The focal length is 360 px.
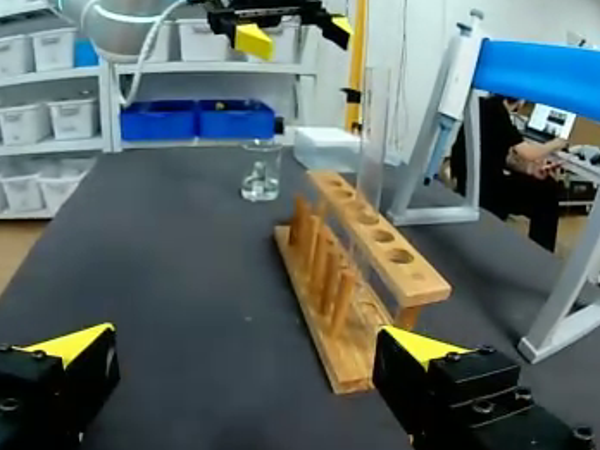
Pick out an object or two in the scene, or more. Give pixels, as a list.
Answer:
- rack [354,268]
- beaker [259,169]

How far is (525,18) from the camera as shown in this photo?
2699 mm

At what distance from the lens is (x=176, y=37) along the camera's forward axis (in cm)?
173.6

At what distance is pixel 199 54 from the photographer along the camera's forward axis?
1.745 m

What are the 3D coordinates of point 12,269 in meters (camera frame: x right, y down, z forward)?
(-1.454, 0.258, 1.434)

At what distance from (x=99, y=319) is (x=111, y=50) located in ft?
1.250

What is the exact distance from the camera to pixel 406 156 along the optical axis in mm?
2942

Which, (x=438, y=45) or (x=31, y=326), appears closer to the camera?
(x=31, y=326)

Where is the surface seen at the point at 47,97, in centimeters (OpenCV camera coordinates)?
(-167.8, -85.5, 190.8)

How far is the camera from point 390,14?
7.848ft

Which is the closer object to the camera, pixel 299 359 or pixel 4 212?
pixel 299 359

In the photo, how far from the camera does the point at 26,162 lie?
187.4 centimetres

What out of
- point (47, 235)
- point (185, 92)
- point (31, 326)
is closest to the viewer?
point (31, 326)

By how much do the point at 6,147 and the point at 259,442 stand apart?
2270 mm

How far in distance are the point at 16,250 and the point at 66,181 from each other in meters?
0.507

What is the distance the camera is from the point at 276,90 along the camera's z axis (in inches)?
96.19

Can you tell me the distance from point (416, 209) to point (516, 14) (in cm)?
353.6

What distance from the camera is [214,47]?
68.59 inches
